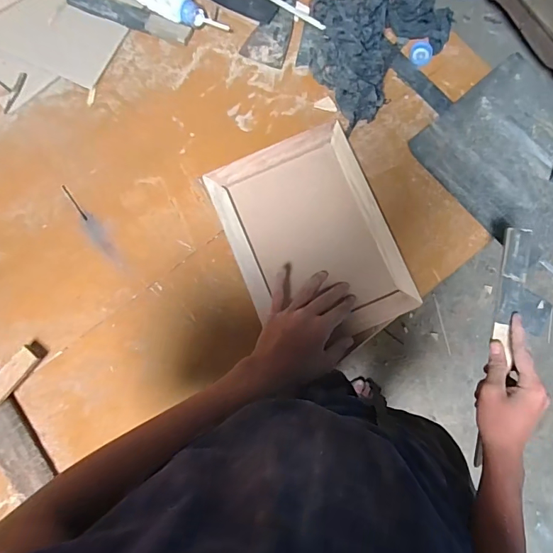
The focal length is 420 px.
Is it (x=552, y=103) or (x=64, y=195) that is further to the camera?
(x=64, y=195)

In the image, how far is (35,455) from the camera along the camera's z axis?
59.1cm

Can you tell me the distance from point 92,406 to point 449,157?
603 millimetres

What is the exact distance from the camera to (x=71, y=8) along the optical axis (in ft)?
2.351

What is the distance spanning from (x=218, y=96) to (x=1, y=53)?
34.5 cm

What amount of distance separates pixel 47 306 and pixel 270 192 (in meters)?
0.356

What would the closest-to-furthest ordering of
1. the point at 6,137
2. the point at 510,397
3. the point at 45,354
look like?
1. the point at 510,397
2. the point at 45,354
3. the point at 6,137

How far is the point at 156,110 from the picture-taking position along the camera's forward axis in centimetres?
68.4

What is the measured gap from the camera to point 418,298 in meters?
0.539

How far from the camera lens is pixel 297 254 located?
23.51 inches

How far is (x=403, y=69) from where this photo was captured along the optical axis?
622 mm

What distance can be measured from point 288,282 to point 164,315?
180mm

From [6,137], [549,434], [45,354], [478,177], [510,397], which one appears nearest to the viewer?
[510,397]

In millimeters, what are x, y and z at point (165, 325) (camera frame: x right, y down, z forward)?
(-149, 70, 613)

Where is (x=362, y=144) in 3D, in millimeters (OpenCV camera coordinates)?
(129, -191, 608)

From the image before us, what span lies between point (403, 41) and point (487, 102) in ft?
0.519

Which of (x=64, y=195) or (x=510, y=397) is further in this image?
(x=64, y=195)

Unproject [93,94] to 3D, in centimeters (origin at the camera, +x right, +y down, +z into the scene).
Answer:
(-27.1, -27.5, 70.3)

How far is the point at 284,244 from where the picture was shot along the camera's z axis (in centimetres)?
60.3

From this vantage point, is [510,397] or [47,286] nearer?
[510,397]

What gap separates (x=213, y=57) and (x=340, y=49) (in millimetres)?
212

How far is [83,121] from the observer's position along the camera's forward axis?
2.280ft

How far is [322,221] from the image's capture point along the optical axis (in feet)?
1.960
